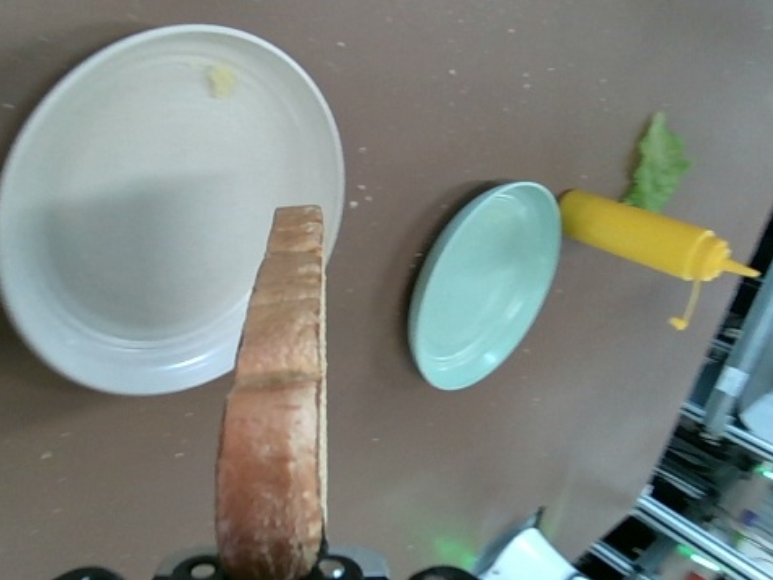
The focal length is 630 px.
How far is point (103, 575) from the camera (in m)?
0.114
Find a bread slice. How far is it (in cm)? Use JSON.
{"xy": [273, 429], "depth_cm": 11.5}
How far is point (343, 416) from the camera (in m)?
0.532
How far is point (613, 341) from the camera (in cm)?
92.1
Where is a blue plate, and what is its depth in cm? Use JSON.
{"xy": [486, 275], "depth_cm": 58.0}
